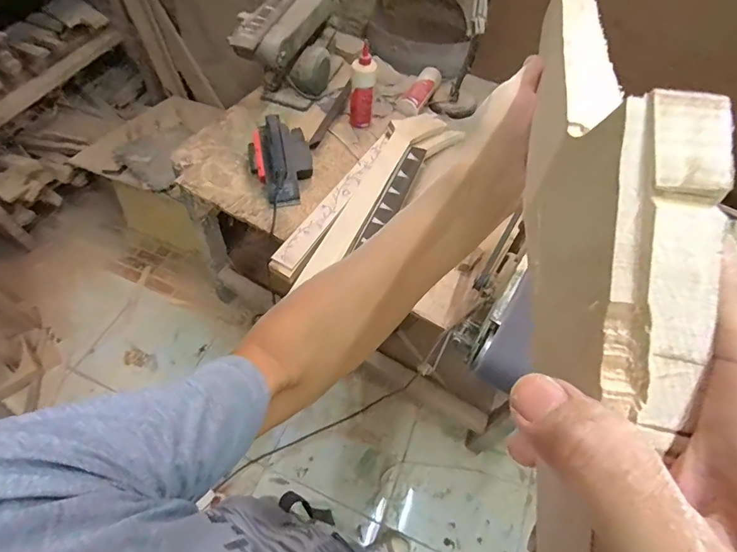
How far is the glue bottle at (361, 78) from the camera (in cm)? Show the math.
Edge pixels: (365, 40), (360, 128)
Physical span across the view ~ 24.0 cm
Span in the image = sqrt((365 - 360)**2 + (128 - 40)**2) = 88 px
Focal length ~ 420 px
Depth = focal length * physical span / span in the image = 420 * 24.0 / 88 = 114.5 cm
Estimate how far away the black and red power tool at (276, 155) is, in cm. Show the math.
Edge pixels: (276, 114), (276, 207)
Physical span across the view ~ 22.9 cm
Span in the image = 207 - 114 = 93 px
Depth = focal length * physical span / span in the image = 420 * 22.9 / 93 = 103.4 cm
